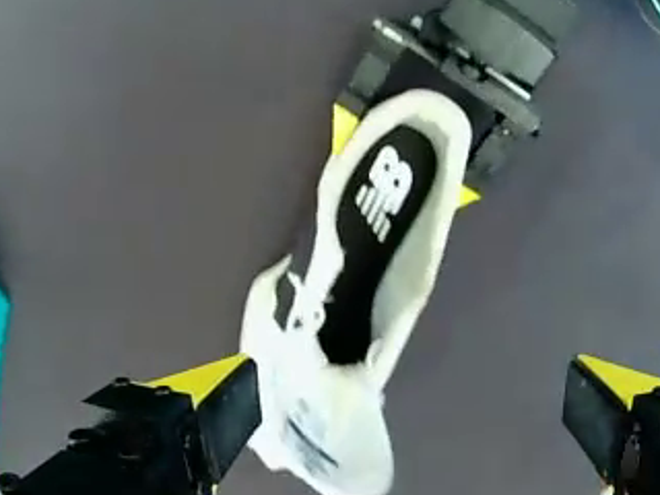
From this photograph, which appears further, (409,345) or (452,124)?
(409,345)

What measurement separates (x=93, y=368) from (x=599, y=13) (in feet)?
1.954

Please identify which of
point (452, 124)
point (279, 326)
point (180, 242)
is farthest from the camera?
point (180, 242)

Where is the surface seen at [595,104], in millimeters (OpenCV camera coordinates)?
(249, -134, 343)

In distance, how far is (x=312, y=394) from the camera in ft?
0.826

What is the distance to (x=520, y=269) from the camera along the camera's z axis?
0.350 metres

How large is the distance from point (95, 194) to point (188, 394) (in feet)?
0.985

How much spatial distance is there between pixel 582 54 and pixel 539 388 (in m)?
0.327

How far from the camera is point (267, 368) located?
0.284 metres

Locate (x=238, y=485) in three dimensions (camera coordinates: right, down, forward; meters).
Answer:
(-0.092, 0.217, 0.352)

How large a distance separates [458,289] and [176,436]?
0.303 m

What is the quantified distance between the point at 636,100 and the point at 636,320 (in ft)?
0.757

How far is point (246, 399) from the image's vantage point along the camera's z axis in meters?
0.113

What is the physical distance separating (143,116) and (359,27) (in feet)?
0.640

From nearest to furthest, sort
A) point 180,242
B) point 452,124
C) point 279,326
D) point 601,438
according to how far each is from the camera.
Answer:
point 601,438 → point 452,124 → point 279,326 → point 180,242

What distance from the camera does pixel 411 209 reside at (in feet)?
0.983

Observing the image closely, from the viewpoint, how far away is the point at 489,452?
1.182 ft

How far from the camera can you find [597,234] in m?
0.351

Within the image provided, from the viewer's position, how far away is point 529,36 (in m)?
0.176

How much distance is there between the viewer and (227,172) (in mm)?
334

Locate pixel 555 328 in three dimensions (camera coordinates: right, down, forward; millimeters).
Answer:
(201, 79, 355)

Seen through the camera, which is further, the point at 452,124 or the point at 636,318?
the point at 636,318

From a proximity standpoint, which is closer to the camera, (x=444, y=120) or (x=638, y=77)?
(x=444, y=120)
